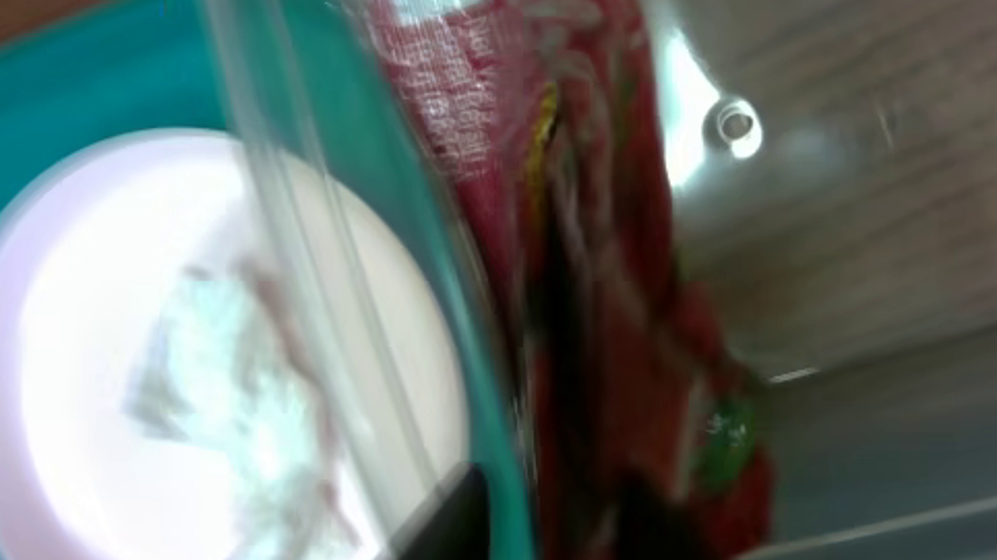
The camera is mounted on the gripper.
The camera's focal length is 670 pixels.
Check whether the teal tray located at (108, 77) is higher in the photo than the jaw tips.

yes

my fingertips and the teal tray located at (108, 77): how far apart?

9.1 inches

